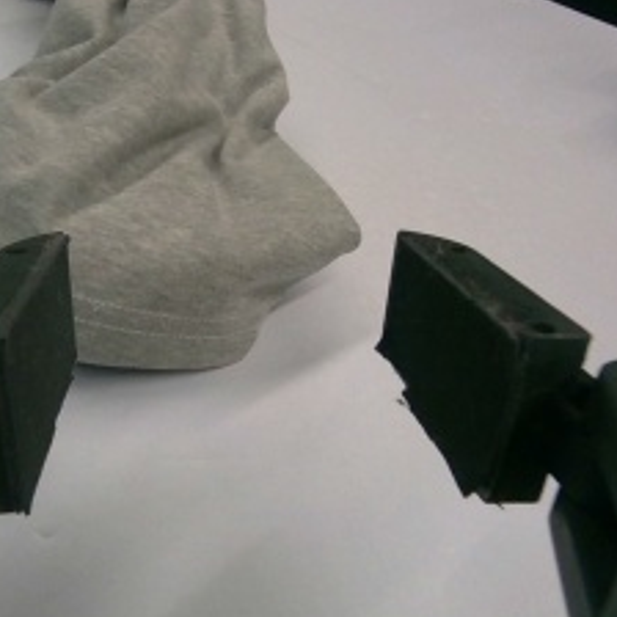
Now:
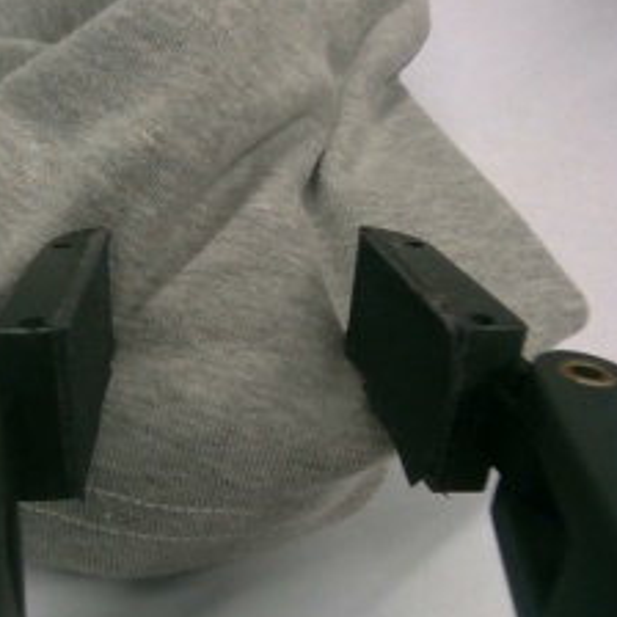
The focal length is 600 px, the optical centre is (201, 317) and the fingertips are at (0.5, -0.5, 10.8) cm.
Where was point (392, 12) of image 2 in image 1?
[263, 87]
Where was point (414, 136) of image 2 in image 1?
[278, 152]
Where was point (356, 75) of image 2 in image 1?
[240, 114]
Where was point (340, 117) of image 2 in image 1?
[229, 132]
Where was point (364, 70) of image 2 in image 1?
[245, 111]
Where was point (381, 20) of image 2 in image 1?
[256, 91]
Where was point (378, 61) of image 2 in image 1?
[255, 109]
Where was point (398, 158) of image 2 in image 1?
[268, 161]
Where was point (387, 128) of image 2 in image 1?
[262, 147]
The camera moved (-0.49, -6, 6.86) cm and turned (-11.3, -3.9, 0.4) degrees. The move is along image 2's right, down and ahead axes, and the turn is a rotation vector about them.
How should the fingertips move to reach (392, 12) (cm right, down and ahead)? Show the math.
In image 1: (263, 87)
Lens distortion: small
Corrected for the turn = (263, 87) rotated by (11.3, 3.9, -0.4) degrees = (311, -66)
Parallax in x = 311 - 392 = -81 px
Pixels from centre = 311 - 201 = 110 px
Depth = (focal length * move right - pixels from centre * move ahead) / parallax = (600 * (-0.49) - 110 * 6.86) / (-81) = (-294 - 754.6) / (-81) = -1048.6 / (-81) = 12.9 cm
Right of the camera = (x - centre x) * depth / focal length = (392 - 201) * 12.9 / 600 = 4.1 cm
Down from the camera = (y - centre y) * depth / focal length = (12 - 317) * 12.9 / 600 = -6.6 cm
Offset = (right, down, depth) - fingertips = (4.1, -6.6, 12.9) - (0.5, -0.5, 10.8) = (3.6, -6.1, 2.1) cm
If I closed now, would that point be between the fingertips? no
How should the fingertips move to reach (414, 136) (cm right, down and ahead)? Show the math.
In image 1: (278, 152)
Lens distortion: small
Corrected for the turn = (278, 152) rotated by (11.3, 3.9, -0.4) degrees = (326, 12)
Parallax in y = 12 - 136 = -124 px
Pixels from centre = 12 - 317 = -305 px
Depth = (focal length * move down - pixels from centre * move ahead) / parallax = (600 * (-6) - (-305) * 6.86) / (-124) = (-3600 - (-2092.3)) / (-124) = -1507.7 / (-124) = 12.2 cm
Right of the camera = (x - centre x) * depth / focal length = (414 - 201) * 12.2 / 600 = 4.3 cm
Down from the camera = (y - centre y) * depth / focal length = (136 - 317) * 12.2 / 600 = -3.7 cm
Offset = (right, down, depth) - fingertips = (4.3, -3.7, 12.2) - (0.5, -0.5, 10.8) = (3.8, -3.2, 1.4) cm
If I closed now, would that point be between the fingertips? no
